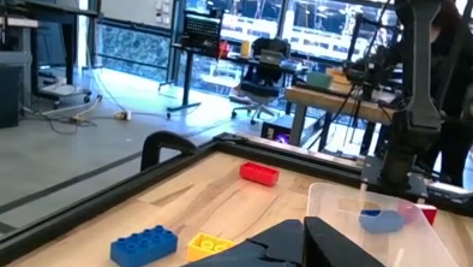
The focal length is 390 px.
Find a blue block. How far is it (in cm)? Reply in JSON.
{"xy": [137, 249], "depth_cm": 40.5}
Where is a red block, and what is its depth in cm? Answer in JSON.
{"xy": [255, 171], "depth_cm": 69.8}
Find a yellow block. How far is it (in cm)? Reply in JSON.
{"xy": [202, 242], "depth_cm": 43.8}
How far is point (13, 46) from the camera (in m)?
3.320
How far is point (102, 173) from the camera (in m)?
2.622
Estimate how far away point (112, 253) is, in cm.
40.7
